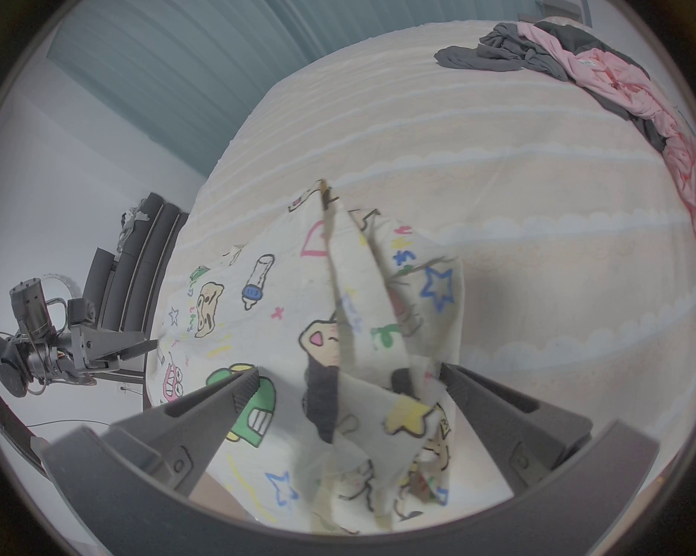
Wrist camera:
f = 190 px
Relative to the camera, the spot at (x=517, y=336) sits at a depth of 80 mm.
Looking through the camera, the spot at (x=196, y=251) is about 290 mm away.
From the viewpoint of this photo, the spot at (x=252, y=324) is 101 mm away.
